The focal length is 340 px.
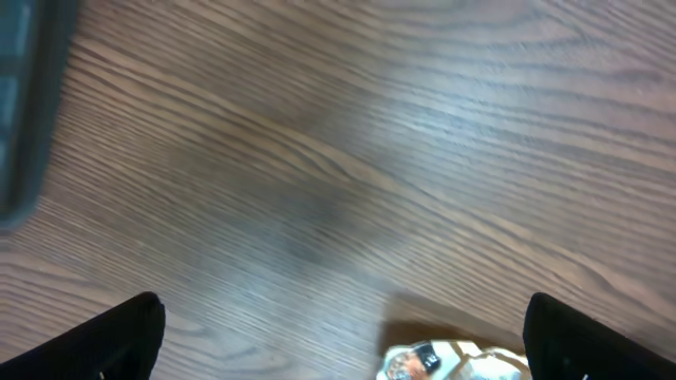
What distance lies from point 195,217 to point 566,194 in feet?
0.819

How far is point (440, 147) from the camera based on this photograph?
22.0 cm

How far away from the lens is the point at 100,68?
0.215 m

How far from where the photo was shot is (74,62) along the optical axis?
0.704 feet

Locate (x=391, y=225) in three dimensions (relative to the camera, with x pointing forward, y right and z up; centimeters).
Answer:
(23.3, 3.5, -2.3)

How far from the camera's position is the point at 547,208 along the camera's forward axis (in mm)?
227

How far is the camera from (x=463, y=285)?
24.1 centimetres

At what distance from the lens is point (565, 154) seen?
0.218m

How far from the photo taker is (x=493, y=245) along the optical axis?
0.767 ft

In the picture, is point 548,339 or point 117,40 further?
point 117,40

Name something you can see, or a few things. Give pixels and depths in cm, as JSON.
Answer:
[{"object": "bag", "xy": [454, 362], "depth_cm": 25.5}]

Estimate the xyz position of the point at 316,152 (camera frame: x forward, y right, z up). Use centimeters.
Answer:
(22.3, -1.5, 2.5)

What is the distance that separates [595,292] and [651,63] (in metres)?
0.153

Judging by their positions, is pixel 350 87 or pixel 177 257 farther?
pixel 177 257

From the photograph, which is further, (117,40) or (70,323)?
(70,323)

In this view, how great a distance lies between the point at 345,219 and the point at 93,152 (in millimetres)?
175

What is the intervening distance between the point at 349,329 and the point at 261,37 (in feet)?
0.684

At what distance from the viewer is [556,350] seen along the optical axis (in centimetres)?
7.5
